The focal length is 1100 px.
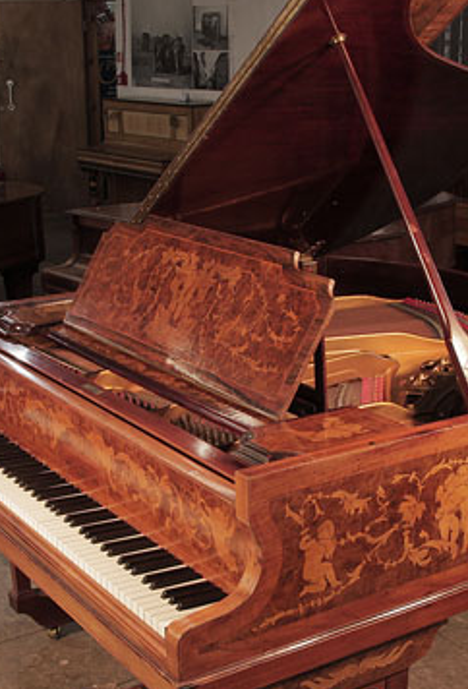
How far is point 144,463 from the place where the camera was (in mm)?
2120

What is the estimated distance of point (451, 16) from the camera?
8.65 ft

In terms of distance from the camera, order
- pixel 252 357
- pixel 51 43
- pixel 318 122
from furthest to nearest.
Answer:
pixel 51 43, pixel 318 122, pixel 252 357

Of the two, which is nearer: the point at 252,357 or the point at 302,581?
the point at 302,581

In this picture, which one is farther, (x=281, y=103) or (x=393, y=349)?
(x=393, y=349)

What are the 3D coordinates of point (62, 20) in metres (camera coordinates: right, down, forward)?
(-1.83, -3.45, 12.02)

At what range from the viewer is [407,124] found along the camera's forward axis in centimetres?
294

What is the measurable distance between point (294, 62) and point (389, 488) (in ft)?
3.34

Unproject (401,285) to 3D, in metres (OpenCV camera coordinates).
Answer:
(0.61, -0.21, 4.04)

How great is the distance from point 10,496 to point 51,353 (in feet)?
1.58

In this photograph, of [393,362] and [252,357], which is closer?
[252,357]

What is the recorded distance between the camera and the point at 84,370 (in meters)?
2.64

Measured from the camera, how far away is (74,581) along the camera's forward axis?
207 centimetres

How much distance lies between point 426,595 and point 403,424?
32 centimetres

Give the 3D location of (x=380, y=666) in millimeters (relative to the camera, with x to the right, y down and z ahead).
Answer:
(280, 617, 2079)

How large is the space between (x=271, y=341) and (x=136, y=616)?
632 mm

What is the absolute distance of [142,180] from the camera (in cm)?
865

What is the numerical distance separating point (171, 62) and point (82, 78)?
204 cm

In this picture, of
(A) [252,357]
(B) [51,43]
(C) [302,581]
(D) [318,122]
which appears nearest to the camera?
(C) [302,581]

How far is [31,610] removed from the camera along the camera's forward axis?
129 inches

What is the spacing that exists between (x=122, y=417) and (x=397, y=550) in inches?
24.7

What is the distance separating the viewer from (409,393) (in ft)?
9.35

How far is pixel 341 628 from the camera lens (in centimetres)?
193
